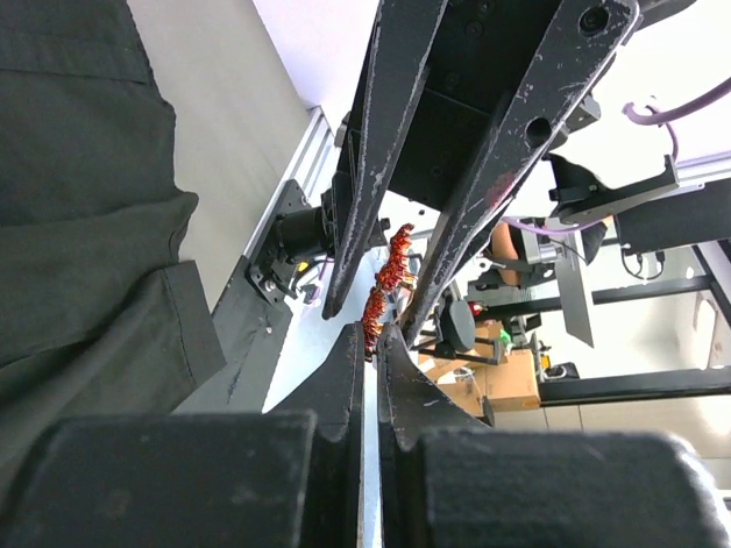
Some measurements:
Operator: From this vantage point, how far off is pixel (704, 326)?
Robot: Approx. 367.8 centimetres.
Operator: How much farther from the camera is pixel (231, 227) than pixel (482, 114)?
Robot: Approx. 35.0 centimetres.
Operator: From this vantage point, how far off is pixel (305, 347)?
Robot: Approx. 61.5 centimetres.
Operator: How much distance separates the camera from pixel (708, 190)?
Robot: Approx. 87.8 centimetres.
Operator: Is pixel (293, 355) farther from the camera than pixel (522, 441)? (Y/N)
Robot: Y.
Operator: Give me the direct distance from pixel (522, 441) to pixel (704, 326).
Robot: Approx. 460.6 centimetres.
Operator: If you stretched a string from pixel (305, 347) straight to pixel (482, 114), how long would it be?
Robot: Approx. 49.2 centimetres.
